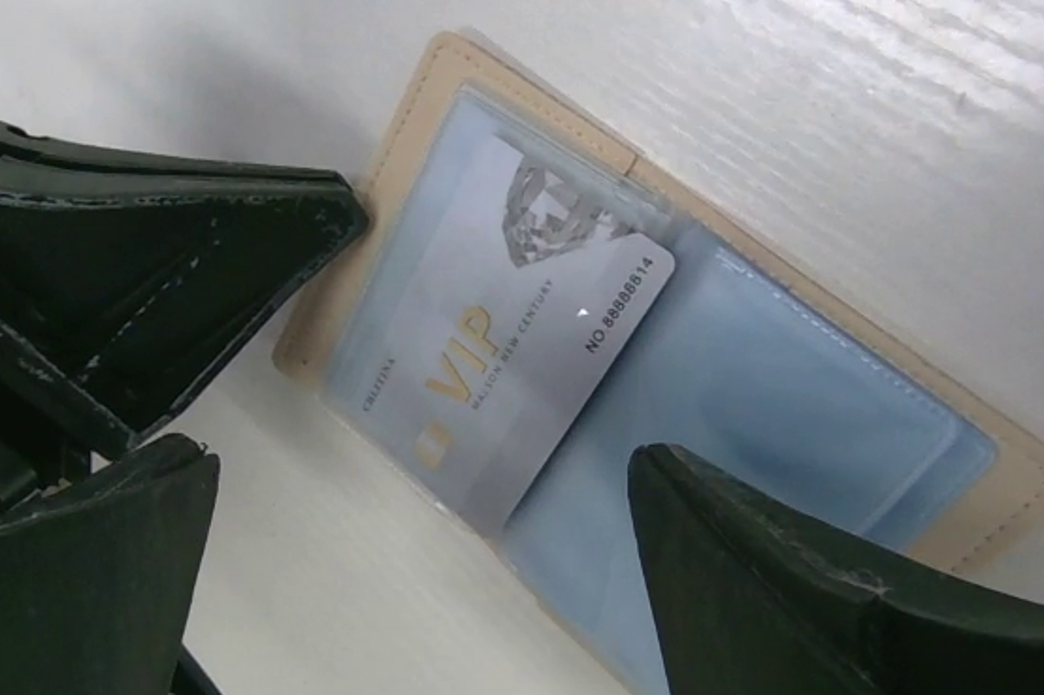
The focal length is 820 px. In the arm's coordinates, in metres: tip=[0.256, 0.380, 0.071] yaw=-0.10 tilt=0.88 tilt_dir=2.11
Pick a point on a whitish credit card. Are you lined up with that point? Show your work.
Whitish credit card: pixel (498, 379)
Where the gripper would land if lowered straight down: (566, 391)
Gap right in the picture ≈ -0.020 m
Gap up in the picture ≈ 0.000 m
Picture right, in the arm's axes = (cos(yaw), sin(yaw)) = (cos(-0.10), sin(-0.10)) = (0.995, -0.100)
Picture up, in the arm's axes = (-sin(yaw), cos(yaw)) = (0.100, 0.995)
Move = gap right × picture right + gap up × picture up = -0.020 × (0.995, -0.100) + 0.000 × (0.100, 0.995) = (-0.020, 0.002) m
Target = tip + move = (0.256, 0.380) + (-0.020, 0.002) = (0.236, 0.382) m
Length of the move = √((-0.020)² + 0.002²) = 0.02010 m
Lined up (within 0.02 m)? 0.02010 ≥ 0.02, so no
